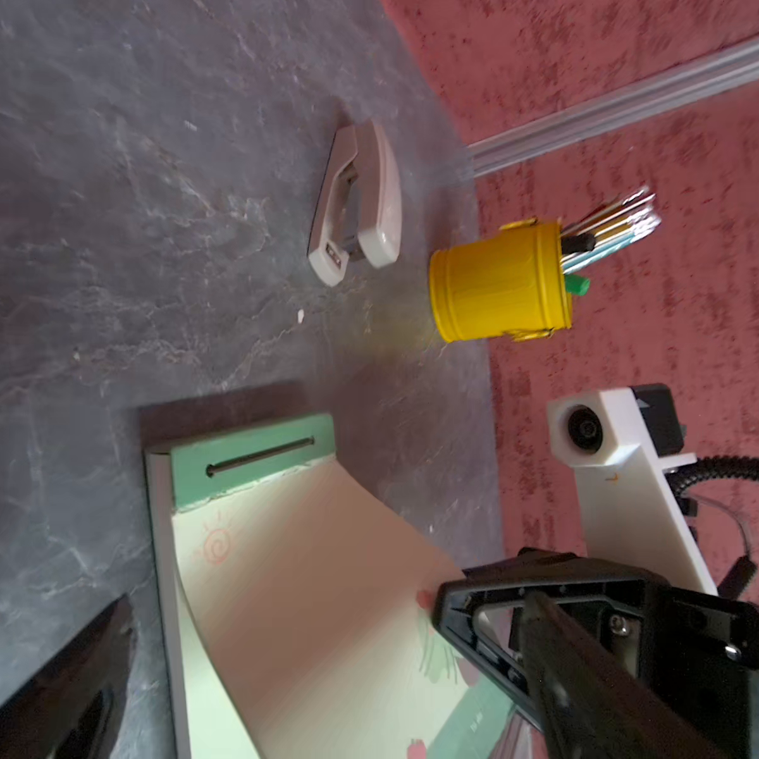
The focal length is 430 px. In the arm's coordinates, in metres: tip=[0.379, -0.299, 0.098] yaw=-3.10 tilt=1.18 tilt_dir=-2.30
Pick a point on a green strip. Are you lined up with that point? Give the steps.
Green strip: at (225, 462)
Where the gripper would land if lowered vertically: (104, 581)
Error right in the picture ≈ 0.031 m
Error up in the picture ≈ 0.037 m
Picture right, in the arm's axes = (cos(yaw), sin(yaw)) = (cos(-3.10), sin(-3.10)) = (-0.999, -0.042)
Picture up, in the arm's axes = (-sin(yaw), cos(yaw)) = (0.042, -0.999)
Move = error right × picture right + error up × picture up = 0.031 × (-0.999, -0.042) + 0.037 × (0.042, -0.999) = (-0.029, -0.038) m
New position = tip + move = (0.379, -0.299) + (-0.029, -0.038) = (0.350, -0.337) m
Length of the move = √((-0.029)² + (-0.038)²) = 0.048 m
Lined up (within 0.02 m)? 0.048 ≥ 0.02, so no
